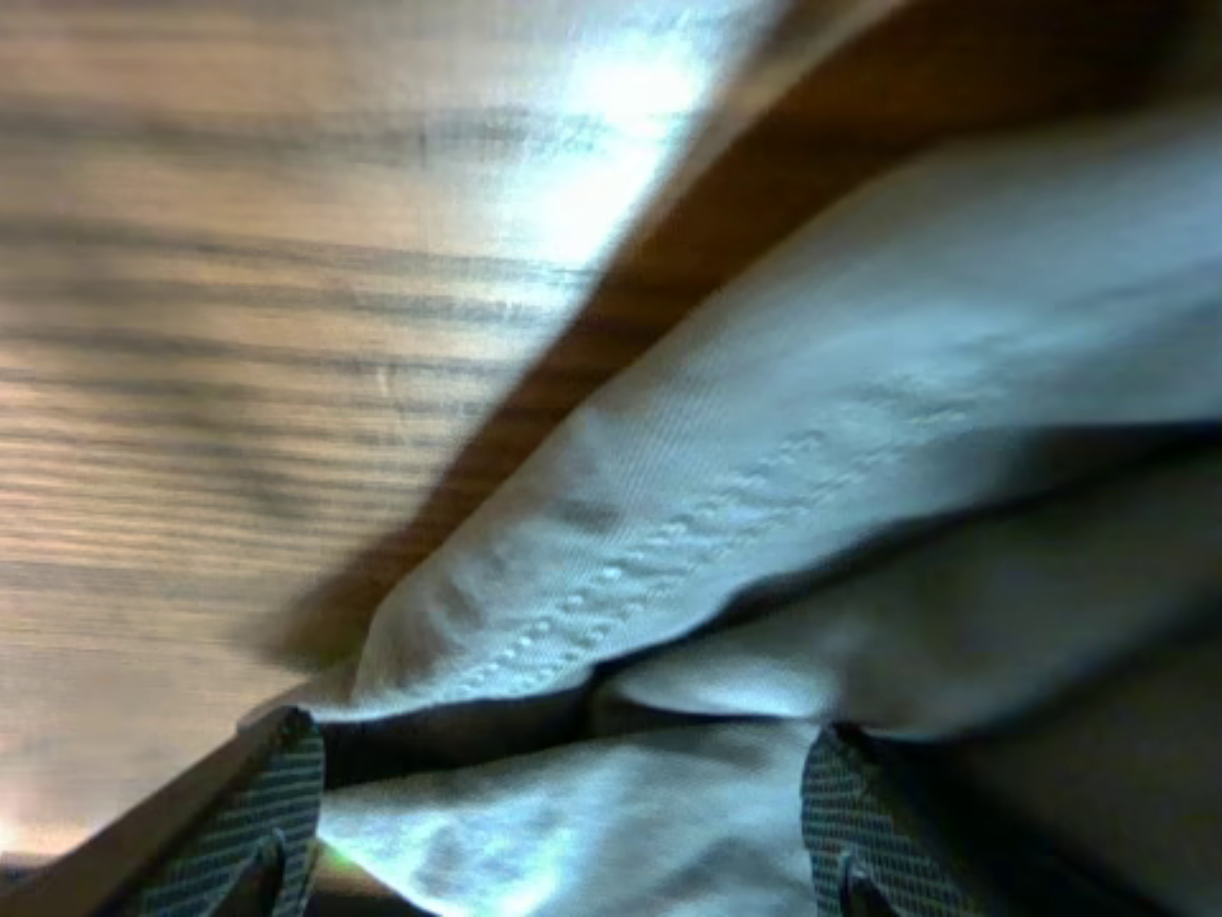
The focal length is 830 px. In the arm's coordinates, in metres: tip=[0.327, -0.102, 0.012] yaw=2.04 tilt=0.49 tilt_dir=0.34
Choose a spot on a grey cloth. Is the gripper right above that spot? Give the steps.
Grey cloth: at (1106, 276)
Spot straight below the gripper: (566, 674)
Error right in the image ≈ 0.034 m
Error up in the image ≈ 0.061 m
Image right, in the arm's axes = (cos(yaw), sin(yaw)) = (cos(2.04), sin(2.04)) = (-0.452, 0.892)
Image up, in the arm's axes = (-sin(yaw), cos(yaw)) = (-0.892, -0.452)
Move = error right × image right + error up × image up = 0.034 × (-0.452, 0.892) + 0.061 × (-0.892, -0.452) = (-0.070, 0.003) m
Target = tip + move = (0.327, -0.102) + (-0.070, 0.003) = (0.257, -0.099) m
Distance to move = √((-0.070)² + 0.003²) = 0.070 m
Lined up (within 0.02 m)? 0.070 ≥ 0.02, so no
